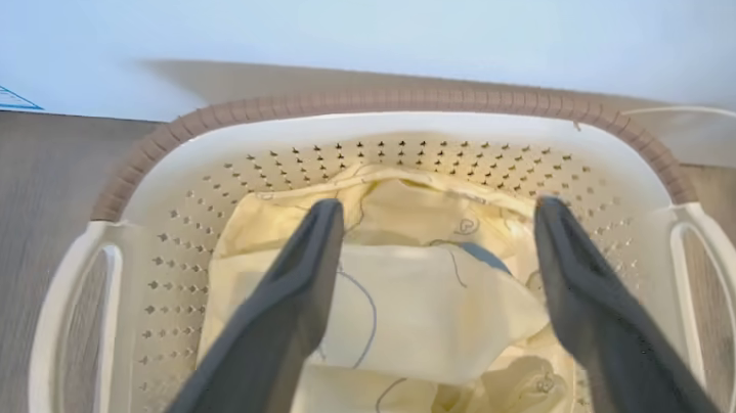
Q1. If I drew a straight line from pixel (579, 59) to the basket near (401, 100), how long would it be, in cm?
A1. I'd say 8.8 centimetres.

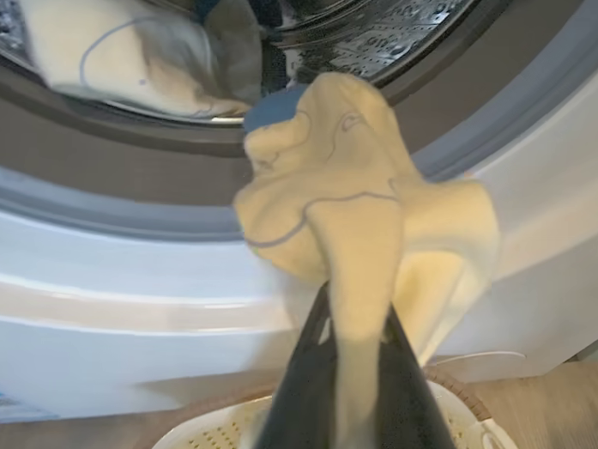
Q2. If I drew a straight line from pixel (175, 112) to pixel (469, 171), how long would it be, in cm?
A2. I'd say 17.0 centimetres.

